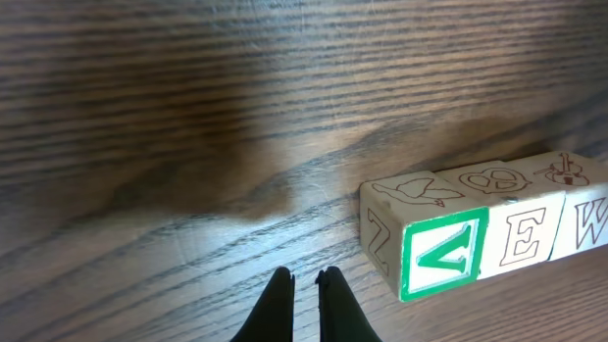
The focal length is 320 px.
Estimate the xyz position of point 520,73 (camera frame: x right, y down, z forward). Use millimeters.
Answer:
(80, -36, 117)

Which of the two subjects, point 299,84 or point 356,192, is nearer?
point 299,84

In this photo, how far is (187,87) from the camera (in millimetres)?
91

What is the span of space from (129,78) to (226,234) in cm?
5.7

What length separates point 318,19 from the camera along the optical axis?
0.304ft

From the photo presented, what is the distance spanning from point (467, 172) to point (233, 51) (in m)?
0.093

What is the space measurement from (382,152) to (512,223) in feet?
0.155

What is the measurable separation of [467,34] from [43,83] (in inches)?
4.99

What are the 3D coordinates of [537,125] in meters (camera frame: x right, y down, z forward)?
(0.095, -0.018, 0.128)

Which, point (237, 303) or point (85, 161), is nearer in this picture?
point (85, 161)

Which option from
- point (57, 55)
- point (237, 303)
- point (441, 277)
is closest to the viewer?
point (57, 55)

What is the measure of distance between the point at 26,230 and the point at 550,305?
247mm

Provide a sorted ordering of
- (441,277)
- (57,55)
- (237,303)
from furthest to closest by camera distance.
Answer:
(237,303)
(441,277)
(57,55)

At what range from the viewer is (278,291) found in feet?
0.249

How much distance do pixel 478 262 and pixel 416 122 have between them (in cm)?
5.1

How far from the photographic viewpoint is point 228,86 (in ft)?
0.306

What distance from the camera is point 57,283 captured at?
0.102m

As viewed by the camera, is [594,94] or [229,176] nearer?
[229,176]

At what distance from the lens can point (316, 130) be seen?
105mm

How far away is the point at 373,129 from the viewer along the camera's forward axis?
0.110m

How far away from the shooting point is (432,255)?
0.098 m

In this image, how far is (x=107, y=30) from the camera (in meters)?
0.081

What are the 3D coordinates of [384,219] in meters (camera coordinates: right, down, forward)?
(0.026, 0.015, 0.102)
